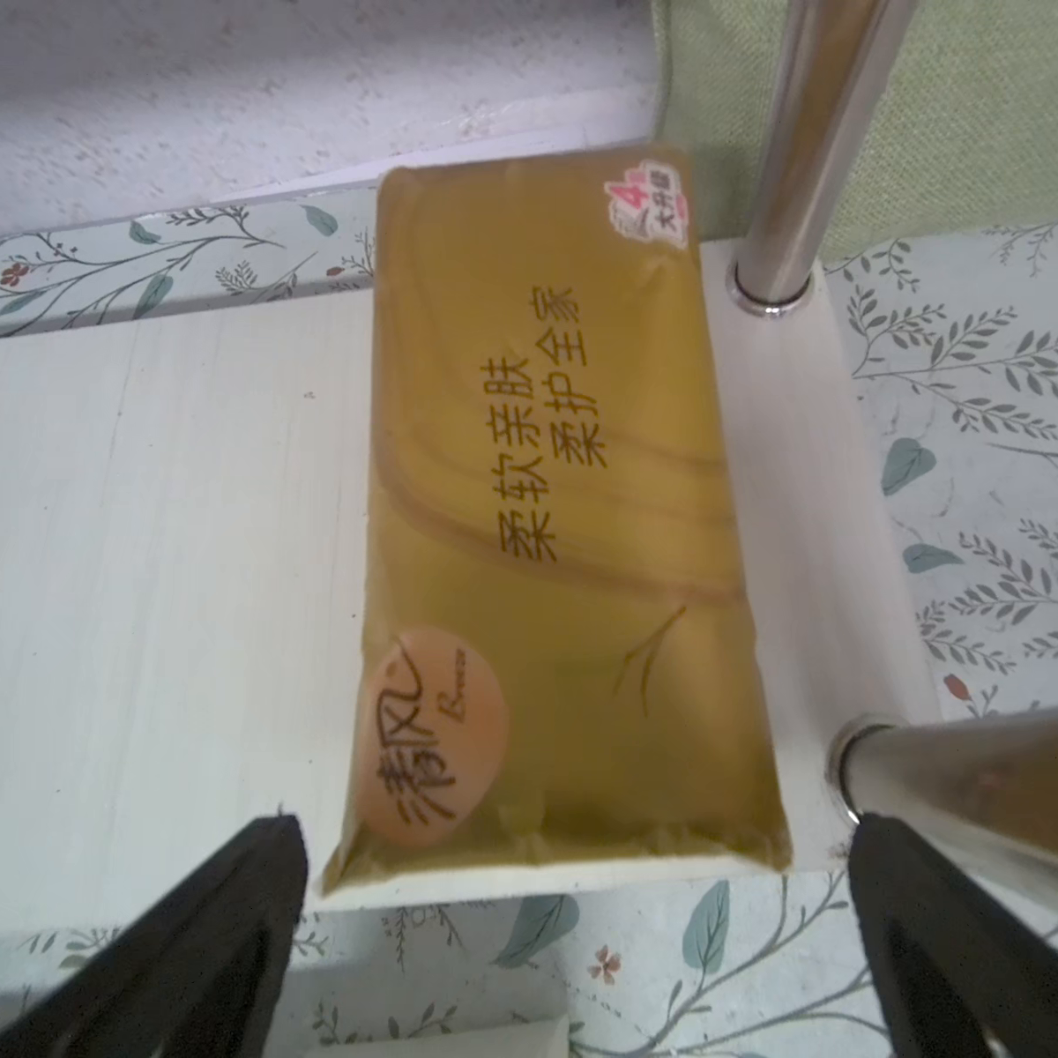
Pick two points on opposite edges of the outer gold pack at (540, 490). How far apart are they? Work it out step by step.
True size ~ 14.1 cm
Edges: (525, 159), (557, 860)
Size in the image = sqrt((557 - 525)**2 + (860 - 159)**2) = 702 px
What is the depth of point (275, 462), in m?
0.212
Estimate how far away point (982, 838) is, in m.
0.107
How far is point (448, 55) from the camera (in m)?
0.327
